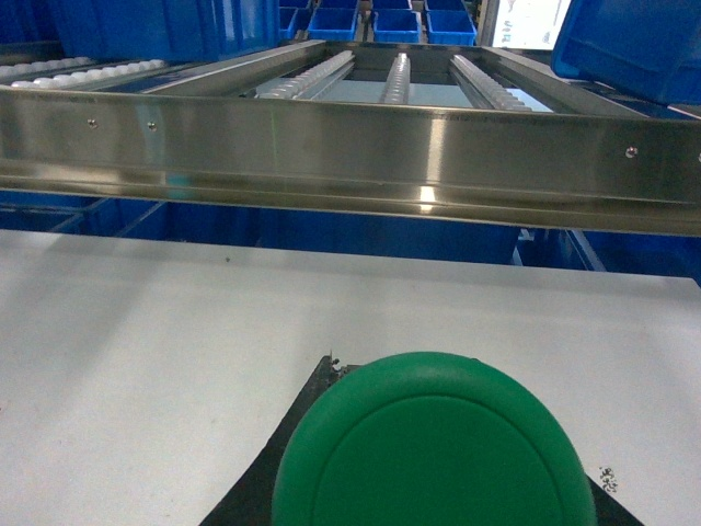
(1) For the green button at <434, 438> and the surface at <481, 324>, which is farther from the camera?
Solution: the surface at <481, 324>
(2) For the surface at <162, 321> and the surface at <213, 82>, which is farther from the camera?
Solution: the surface at <213, 82>
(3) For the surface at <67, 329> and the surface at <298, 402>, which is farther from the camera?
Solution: the surface at <67, 329>
